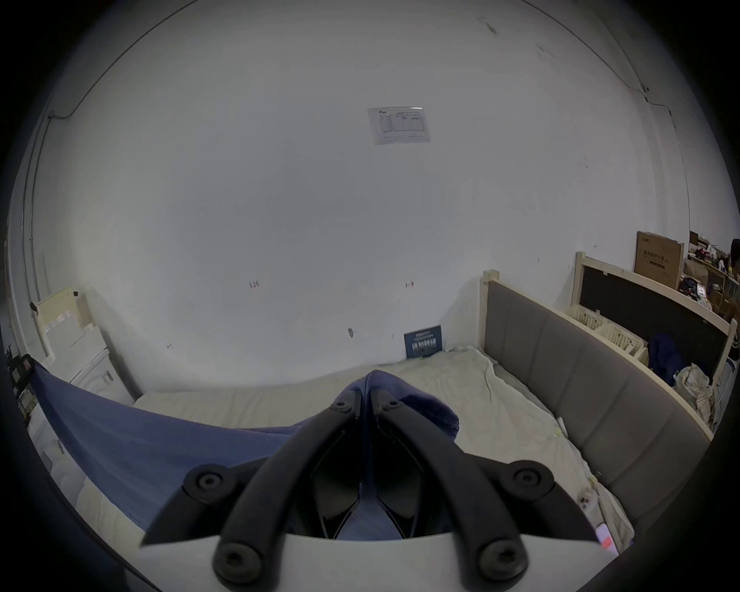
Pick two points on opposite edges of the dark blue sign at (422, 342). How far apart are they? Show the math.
Real span: about 17.2 cm
Endpoints: (405, 347), (441, 338)
Span in the image = sqrt((441 - 405)^2 + (347 - 338)^2) = 37 px
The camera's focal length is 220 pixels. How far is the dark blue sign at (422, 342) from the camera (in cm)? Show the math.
Depth = focal length * real span / span in the image = 220 * 17.2 / 37 = 102.3 cm
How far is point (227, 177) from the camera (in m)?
0.635
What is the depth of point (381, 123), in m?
0.651
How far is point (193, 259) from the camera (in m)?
0.711
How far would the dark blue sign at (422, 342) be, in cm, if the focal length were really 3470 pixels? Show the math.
Depth = focal length * real span / span in the image = 3470 * 17.2 / 37 = 1613.1 cm
